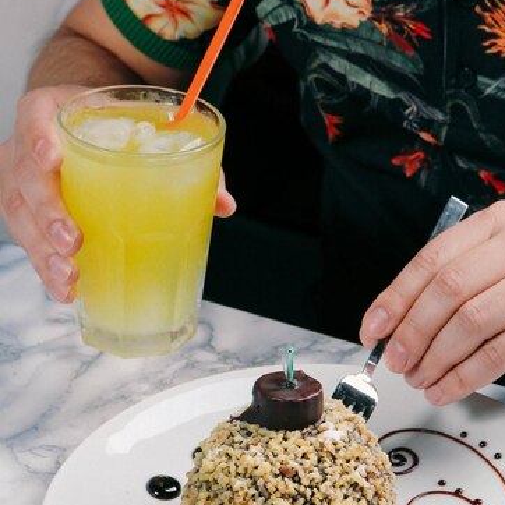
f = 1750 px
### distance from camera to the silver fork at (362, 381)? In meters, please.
0.826 meters

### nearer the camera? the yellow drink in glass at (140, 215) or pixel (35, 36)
The yellow drink in glass at (140, 215)

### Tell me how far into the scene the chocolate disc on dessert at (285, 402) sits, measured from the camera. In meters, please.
0.722 meters

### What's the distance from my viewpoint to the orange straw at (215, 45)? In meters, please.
0.791 meters

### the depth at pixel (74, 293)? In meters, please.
0.843 meters

